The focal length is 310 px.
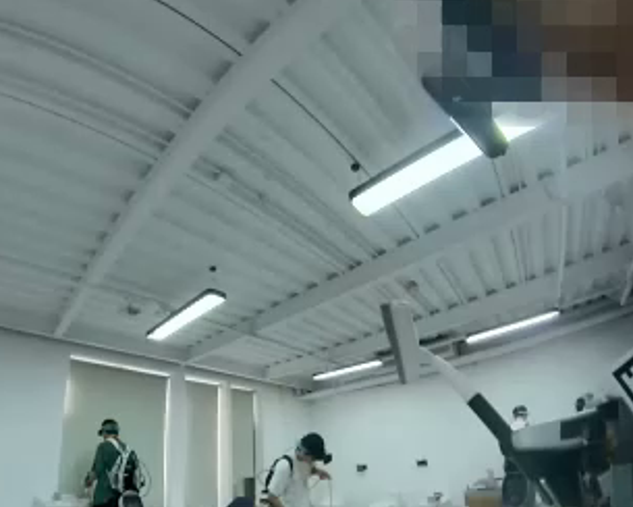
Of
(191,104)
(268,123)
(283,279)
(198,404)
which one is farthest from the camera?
(198,404)

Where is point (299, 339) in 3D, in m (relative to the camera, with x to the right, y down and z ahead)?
(-0.193, 1.153, 4.247)

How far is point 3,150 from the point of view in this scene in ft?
3.991

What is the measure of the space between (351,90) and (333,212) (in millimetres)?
886

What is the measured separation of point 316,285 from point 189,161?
6.167 feet

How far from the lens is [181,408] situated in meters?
3.713

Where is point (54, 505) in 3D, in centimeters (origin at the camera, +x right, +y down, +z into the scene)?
(-221.8, 214.9, 147.6)

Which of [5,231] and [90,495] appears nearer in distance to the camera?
[5,231]

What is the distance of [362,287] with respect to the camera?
290.4 cm

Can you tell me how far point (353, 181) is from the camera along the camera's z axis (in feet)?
7.024

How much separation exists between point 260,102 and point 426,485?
18.149 ft

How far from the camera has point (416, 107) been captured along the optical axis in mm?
1774

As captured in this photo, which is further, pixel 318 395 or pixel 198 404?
pixel 318 395

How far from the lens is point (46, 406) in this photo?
7.212 feet

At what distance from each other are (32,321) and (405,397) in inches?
223.51

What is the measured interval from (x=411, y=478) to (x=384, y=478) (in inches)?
18.54

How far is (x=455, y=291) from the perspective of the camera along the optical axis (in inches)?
143.77

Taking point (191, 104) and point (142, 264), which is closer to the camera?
point (191, 104)

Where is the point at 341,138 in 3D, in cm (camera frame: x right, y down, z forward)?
(15.2, -63.6, 186.1)

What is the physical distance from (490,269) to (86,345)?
4.661m

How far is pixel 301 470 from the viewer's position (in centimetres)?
206.8

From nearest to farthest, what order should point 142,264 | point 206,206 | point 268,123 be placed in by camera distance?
point 268,123
point 206,206
point 142,264

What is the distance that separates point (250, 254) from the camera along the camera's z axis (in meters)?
2.551
